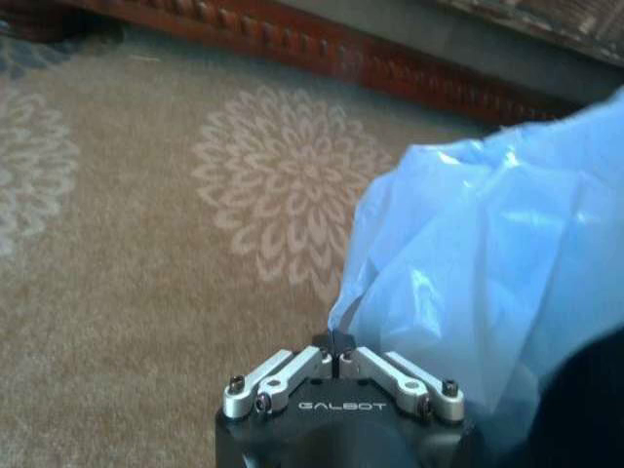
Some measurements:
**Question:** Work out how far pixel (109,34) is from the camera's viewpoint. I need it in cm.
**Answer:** Roughly 67.4 cm.

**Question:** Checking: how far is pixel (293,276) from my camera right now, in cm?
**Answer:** Roughly 50.2 cm.

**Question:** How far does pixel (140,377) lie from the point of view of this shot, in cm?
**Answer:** Roughly 36.3 cm.

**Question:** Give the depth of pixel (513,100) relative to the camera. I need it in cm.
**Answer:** Roughly 80.9 cm.

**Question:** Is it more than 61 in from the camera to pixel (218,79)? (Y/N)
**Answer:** N.

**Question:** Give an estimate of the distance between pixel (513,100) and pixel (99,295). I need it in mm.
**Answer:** Roughly 933 mm.

